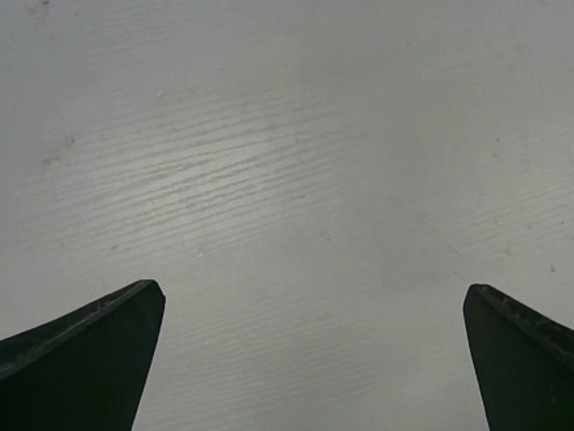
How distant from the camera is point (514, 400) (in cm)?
10.6

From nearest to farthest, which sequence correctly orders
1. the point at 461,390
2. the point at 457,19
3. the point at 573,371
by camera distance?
the point at 573,371 → the point at 461,390 → the point at 457,19

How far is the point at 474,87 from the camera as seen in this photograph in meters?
0.274

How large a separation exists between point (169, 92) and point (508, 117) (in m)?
0.185

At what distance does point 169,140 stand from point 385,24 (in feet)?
0.440

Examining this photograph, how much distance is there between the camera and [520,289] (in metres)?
0.256

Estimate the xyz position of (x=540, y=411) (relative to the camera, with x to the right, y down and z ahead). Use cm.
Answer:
(4.8, 3.7, 9.2)

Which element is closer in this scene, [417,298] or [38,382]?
[38,382]

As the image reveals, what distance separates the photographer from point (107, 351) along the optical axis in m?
0.118

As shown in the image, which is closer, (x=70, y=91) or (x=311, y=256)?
(x=311, y=256)

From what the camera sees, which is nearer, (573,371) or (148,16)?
(573,371)

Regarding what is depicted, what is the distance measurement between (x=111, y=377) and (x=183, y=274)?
6.02 inches

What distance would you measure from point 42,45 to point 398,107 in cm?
19.9

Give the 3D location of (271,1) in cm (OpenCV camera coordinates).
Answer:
(-0.8, -11.8, 29.1)

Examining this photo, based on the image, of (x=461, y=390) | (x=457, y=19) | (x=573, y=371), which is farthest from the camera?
(x=457, y=19)

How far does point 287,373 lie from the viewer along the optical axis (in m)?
0.260

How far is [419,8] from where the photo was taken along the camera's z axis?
0.284m

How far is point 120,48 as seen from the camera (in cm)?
29.4

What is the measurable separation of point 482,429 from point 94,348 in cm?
21.1

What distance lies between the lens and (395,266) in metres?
0.264

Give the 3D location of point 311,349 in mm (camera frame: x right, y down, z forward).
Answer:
(13, 69, 261)

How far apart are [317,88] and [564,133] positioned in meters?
0.135

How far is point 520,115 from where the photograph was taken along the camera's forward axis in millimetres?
270
